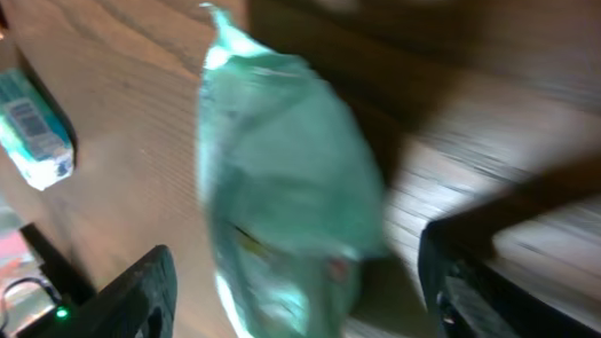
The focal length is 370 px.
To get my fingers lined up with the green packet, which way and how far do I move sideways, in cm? 17.2 to the left
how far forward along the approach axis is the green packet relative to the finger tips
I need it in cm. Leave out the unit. 14.9
